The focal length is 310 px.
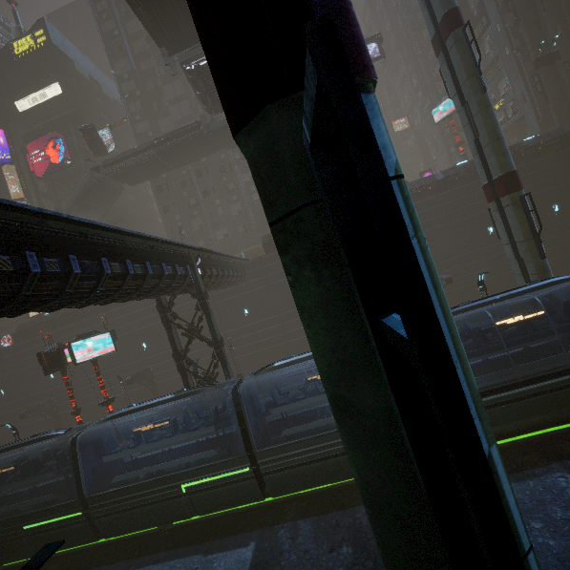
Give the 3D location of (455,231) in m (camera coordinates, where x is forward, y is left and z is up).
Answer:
(28.73, -15.93, 5.01)

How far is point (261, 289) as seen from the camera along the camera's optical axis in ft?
101

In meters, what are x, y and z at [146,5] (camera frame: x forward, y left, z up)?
(20.26, 9.30, 18.78)

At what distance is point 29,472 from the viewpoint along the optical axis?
15.2 metres

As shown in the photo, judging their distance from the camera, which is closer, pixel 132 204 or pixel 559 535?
pixel 559 535

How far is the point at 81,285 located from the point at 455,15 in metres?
21.6

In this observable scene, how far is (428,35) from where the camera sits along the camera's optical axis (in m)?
51.4

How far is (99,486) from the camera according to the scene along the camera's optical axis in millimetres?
14764

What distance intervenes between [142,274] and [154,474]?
34.6 ft

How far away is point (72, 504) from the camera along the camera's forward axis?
1400 cm

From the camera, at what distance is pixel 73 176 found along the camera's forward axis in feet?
150

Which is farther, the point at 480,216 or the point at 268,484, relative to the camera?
the point at 480,216

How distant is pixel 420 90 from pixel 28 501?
3029 inches

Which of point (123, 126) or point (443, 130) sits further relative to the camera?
point (123, 126)

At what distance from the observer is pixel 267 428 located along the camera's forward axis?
15621 mm

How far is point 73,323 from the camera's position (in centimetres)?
3358

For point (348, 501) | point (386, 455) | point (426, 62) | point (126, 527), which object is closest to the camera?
point (386, 455)

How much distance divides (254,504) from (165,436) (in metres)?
5.24

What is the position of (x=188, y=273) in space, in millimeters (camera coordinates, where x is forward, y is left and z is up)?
(16810, 5344, 644)

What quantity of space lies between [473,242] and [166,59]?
30.9 m

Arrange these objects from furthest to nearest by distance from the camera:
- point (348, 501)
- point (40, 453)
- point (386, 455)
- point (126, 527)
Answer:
point (40, 453), point (126, 527), point (348, 501), point (386, 455)

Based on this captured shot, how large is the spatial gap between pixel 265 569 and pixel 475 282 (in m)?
27.5

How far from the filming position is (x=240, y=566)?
11470mm
